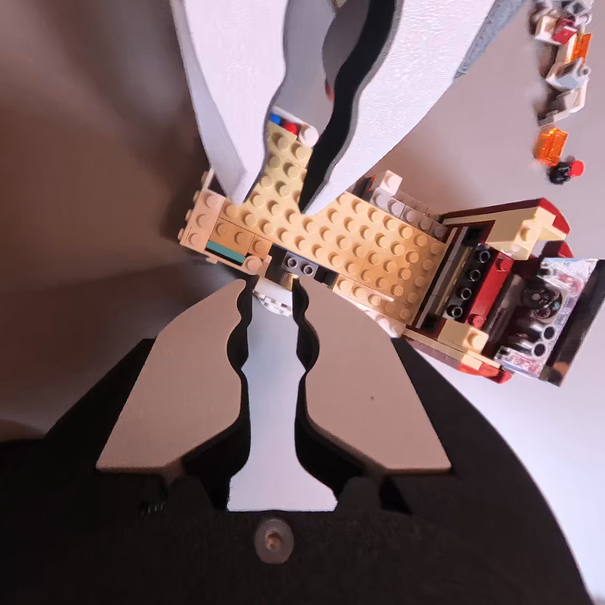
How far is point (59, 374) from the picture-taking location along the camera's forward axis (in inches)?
5.54

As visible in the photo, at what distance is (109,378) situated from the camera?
0.08 m

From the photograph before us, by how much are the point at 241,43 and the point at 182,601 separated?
0.333 ft

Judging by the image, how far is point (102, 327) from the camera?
0.14m

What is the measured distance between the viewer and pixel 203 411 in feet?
0.24

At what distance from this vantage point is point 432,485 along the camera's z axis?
0.06 m

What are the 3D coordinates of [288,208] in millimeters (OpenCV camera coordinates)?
(-7, -39, 139)

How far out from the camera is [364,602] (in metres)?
0.04

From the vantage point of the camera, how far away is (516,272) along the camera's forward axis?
0.14 m

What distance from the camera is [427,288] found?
160 millimetres

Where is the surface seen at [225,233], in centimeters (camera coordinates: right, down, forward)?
(-3.2, -2.8, 13.3)

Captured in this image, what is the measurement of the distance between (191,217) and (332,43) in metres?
0.08

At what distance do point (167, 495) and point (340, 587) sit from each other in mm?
31

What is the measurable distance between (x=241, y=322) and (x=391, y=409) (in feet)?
0.16

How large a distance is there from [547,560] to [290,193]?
0.12 metres

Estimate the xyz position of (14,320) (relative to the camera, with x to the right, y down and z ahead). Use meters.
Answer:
(-0.123, 0.007, 0.133)

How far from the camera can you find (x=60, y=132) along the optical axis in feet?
0.42
